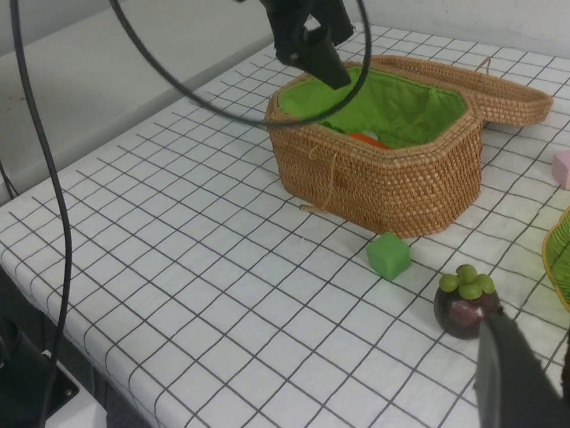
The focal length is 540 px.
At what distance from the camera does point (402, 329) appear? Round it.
Estimated at 54 centimetres.
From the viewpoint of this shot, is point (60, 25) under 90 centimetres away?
Nope
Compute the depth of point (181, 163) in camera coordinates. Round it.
90 centimetres or so.
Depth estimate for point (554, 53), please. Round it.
It's 90 centimetres away.
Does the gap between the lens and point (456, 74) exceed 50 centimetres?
Yep
